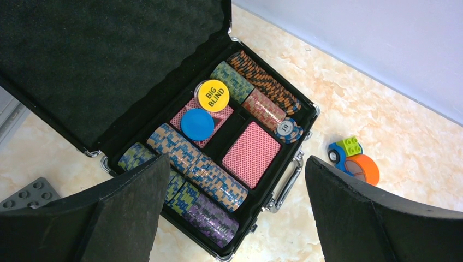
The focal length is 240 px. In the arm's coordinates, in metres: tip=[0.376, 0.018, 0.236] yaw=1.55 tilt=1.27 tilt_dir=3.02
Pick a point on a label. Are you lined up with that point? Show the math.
Label: at (213, 95)
Going straight down, the gripper lands at: (191, 194)
Offset right in the image ≈ 0.022 m
Offset up in the image ≈ 0.151 m
Image right, in the arm's axes = (cos(yaw), sin(yaw)) = (cos(1.55), sin(1.55)) = (0.021, 1.000)
Image up, in the arm's axes = (-sin(yaw), cos(yaw)) = (-1.000, 0.021)
Move = offset right * image right + offset up * image up = 0.022 * (0.021, 1.000) + 0.151 * (-1.000, 0.021) = (-0.151, 0.025) m
Goal = tip + move = (0.376, 0.018) + (-0.151, 0.025) = (0.225, 0.043) m
Distance to move = sqrt((-0.151)^2 + 0.025^2) = 0.153 m
Lined up (within 0.02 m)? 0.153 >= 0.02, so no
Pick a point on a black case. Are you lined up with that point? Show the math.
Black case: at (106, 62)
Going straight down, the gripper lands at: (191, 194)
Offset right in the image ≈ -0.113 m
Offset up in the image ≈ 0.123 m
Image right, in the arm's axes = (cos(yaw), sin(yaw)) = (cos(1.55), sin(1.55)) = (0.021, 1.000)
Image up, in the arm's axes = (-sin(yaw), cos(yaw)) = (-1.000, 0.021)
Move = offset right * image right + offset up * image up = -0.113 * (0.021, 1.000) + 0.123 * (-1.000, 0.021) = (-0.125, -0.110) m
Goal = tip + move = (0.376, 0.018) + (-0.125, -0.110) = (0.251, -0.092) m
Distance to move = sqrt((-0.125)^2 + (-0.110)^2) = 0.167 m
Lined up (within 0.02 m)? 0.167 >= 0.02, so no
